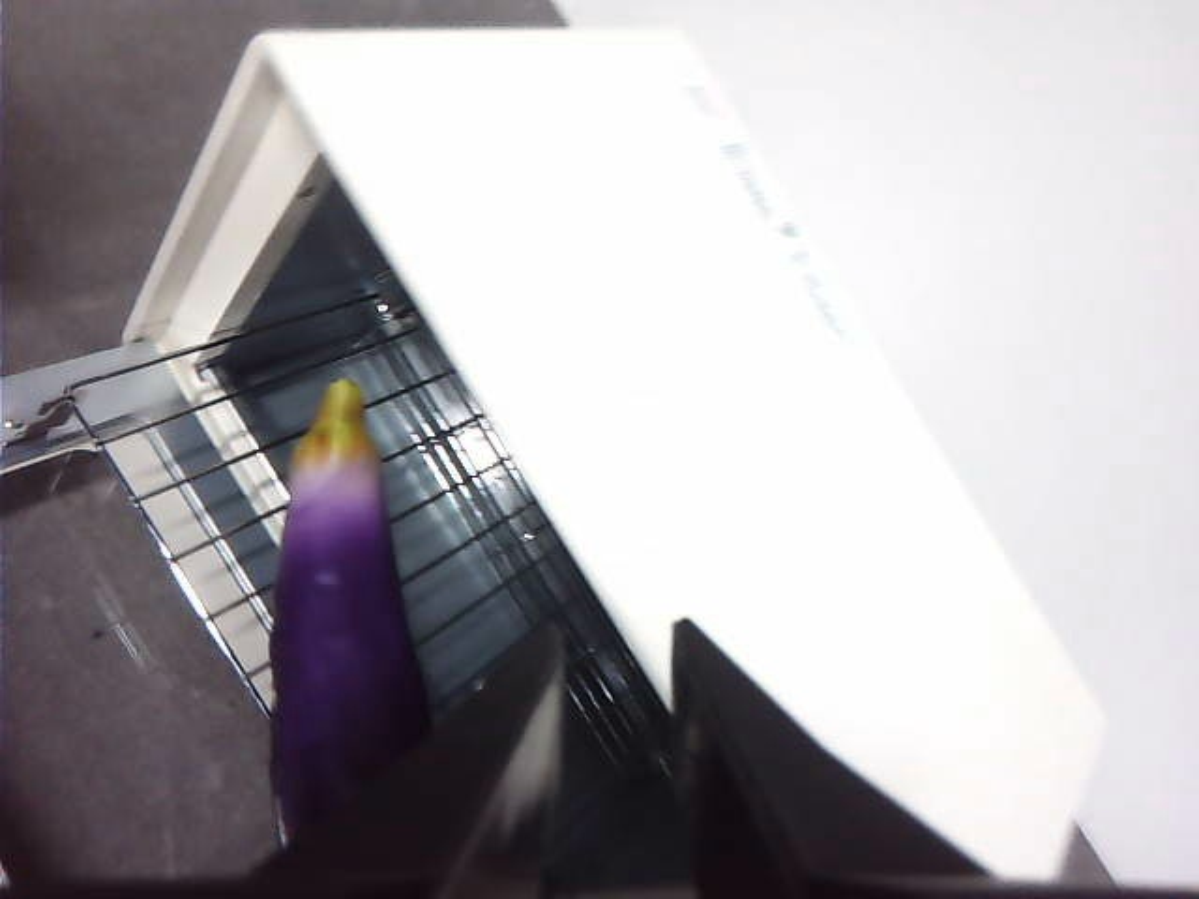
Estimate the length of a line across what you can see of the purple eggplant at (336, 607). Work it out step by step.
Actual span: about 3.2 cm
Endpoints: (275, 608), (401, 606)
Span in pixels = sqrt((401 - 275)^2 + (608 - 606)^2) = 126 px
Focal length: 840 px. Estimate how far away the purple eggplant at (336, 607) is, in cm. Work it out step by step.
Distance from the camera = focal length * actual span / span in pixels = 840 * 3.2 / 126 = 21.3 cm
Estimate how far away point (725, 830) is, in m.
0.088
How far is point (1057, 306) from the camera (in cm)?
54.8
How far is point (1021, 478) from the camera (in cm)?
60.7
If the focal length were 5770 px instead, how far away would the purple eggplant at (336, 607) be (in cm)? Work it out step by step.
Distance from the camera = focal length * actual span / span in pixels = 5770 * 3.2 / 126 = 146.5 cm
